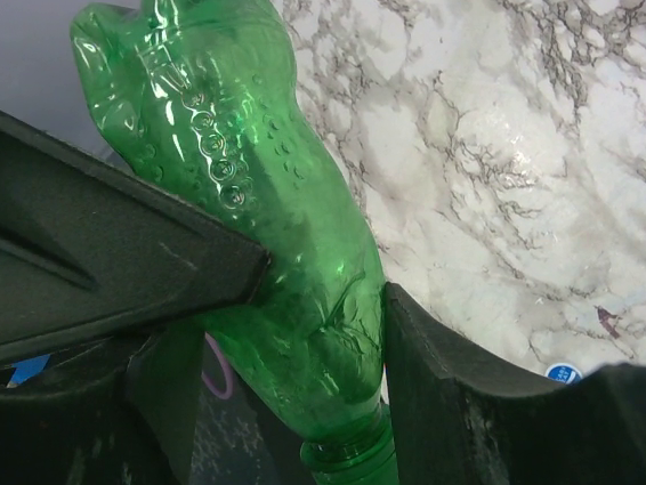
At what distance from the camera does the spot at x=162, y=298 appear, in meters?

0.092

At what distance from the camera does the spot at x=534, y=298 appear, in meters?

0.388

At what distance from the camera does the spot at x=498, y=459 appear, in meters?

0.056

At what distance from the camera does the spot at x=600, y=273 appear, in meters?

0.366

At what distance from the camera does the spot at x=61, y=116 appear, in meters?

0.624

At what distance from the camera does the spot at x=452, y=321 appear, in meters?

0.420

